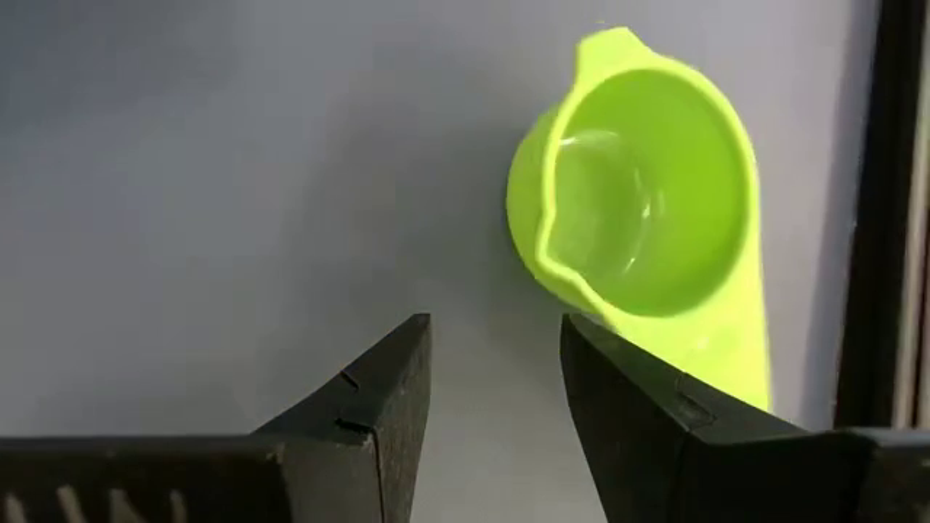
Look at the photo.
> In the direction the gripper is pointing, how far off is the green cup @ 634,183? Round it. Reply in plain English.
Ignoring sideways offset, the green cup @ 634,183 is ahead of the fingertips along the gripper's pointing direction by 0.04m.
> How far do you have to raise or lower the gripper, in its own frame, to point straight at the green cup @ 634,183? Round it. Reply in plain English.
The TCP, moving up or down in the end effector's frame to center on the green cup @ 634,183, needs to go 0.03m up.
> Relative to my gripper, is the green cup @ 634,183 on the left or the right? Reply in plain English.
With respect to the fingers, the green cup @ 634,183 is located on the right.
